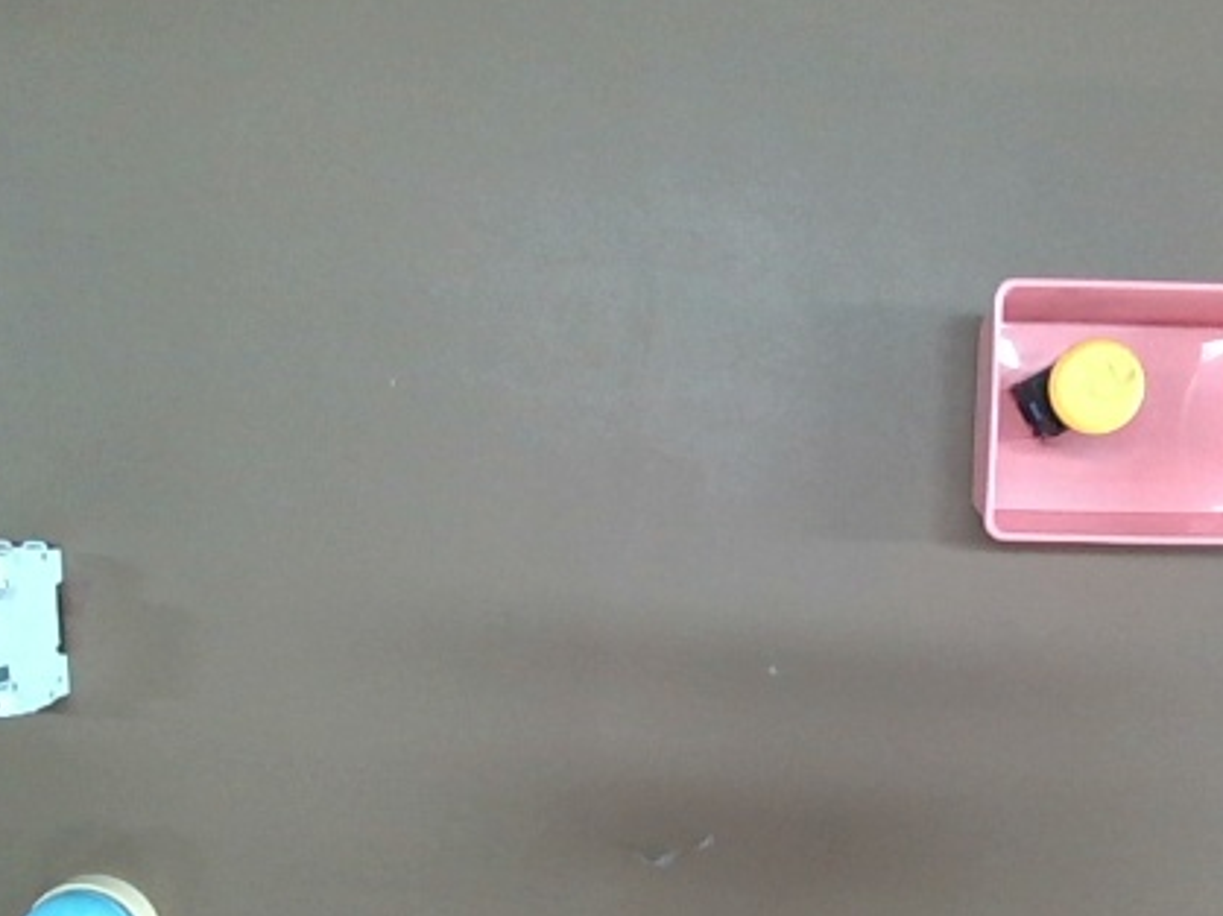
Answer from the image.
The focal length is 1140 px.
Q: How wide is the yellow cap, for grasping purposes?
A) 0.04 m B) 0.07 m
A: A) 0.04 m
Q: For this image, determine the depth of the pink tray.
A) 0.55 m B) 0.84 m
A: A) 0.55 m
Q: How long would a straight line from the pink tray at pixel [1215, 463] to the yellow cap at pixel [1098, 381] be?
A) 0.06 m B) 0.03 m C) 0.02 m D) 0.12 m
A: D) 0.12 m
